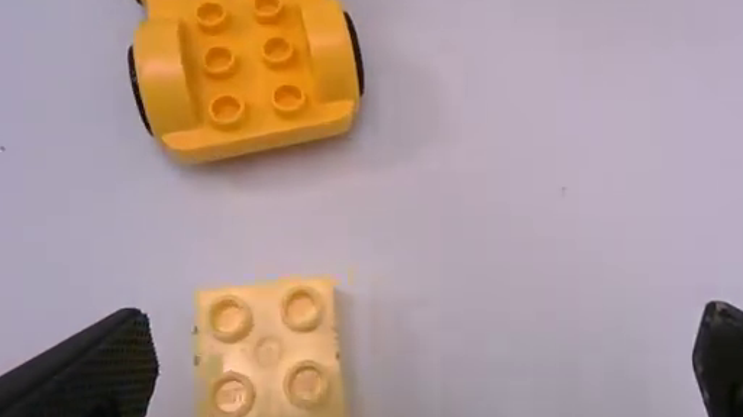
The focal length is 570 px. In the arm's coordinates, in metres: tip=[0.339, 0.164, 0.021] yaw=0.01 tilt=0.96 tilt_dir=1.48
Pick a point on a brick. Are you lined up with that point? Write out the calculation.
Brick: at (270, 382)
Where the gripper would land if it went straight down: (391, 374)
Gap right in the picture ≈ -0.029 m
Gap up in the picture ≈ -0.004 m
Picture right, in the arm's axes = (cos(yaw), sin(yaw)) = (cos(0.01), sin(0.01)) = (1.000, 0.010)
Picture up, in the arm's axes = (-sin(yaw), cos(yaw)) = (-0.010, 1.000)
Move = gap right · picture right + gap up · picture up = -0.029 · (1.000, 0.010) + (-0.004) · (-0.010, 1.000) = (-0.029, -0.004) m
Target = tip + move = (0.339, 0.164) + (-0.029, -0.004) = (0.310, 0.160) m
Length of the move = √((-0.029)² + (-0.004)²) = 0.029 m
Lined up (within 0.02 m)? 0.029 ≥ 0.02, so no
